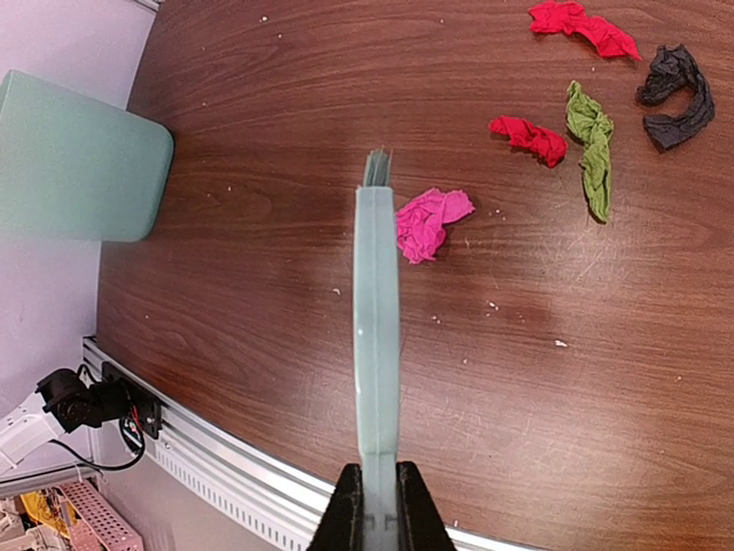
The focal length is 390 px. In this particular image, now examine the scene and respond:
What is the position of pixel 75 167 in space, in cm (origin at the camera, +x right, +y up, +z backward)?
(-35.4, 12.6, -35.7)

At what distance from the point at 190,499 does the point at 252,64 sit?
60.3cm

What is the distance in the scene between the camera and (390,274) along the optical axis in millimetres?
85

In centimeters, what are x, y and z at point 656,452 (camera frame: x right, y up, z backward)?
(21.9, -13.8, -22.1)

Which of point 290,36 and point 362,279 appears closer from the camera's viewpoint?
point 362,279

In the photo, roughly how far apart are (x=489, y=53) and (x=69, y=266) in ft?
2.419

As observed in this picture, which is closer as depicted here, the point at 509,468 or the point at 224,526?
the point at 509,468

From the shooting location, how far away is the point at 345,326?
35.0 centimetres

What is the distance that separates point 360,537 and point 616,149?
0.300m

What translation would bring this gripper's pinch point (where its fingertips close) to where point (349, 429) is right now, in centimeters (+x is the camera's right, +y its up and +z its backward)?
(-2.3, -9.2, -25.2)

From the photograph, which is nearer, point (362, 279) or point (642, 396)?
point (362, 279)

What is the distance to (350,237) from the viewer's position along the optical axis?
35.1 centimetres

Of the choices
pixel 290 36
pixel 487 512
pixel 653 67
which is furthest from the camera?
pixel 290 36

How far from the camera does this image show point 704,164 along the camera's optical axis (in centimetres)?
21.2

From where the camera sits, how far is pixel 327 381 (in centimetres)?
35.8

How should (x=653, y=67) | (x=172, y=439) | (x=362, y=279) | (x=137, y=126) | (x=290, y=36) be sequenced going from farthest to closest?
1. (x=172, y=439)
2. (x=137, y=126)
3. (x=290, y=36)
4. (x=653, y=67)
5. (x=362, y=279)

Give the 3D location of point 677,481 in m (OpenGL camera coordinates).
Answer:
(0.240, -0.164, -0.209)

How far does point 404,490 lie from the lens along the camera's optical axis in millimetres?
76

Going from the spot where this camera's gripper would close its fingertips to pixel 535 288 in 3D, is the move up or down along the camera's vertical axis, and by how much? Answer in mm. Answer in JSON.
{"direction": "up", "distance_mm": 43}

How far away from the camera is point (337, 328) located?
1.162ft

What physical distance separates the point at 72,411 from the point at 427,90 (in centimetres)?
58.9

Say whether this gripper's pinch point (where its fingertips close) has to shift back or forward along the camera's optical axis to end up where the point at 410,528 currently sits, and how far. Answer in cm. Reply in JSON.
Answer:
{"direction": "back", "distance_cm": 2.8}

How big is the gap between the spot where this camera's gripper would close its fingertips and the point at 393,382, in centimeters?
3.3

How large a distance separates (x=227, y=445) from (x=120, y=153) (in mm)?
393

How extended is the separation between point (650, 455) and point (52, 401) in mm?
674

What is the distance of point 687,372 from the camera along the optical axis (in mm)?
216

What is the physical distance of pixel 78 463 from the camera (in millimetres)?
600
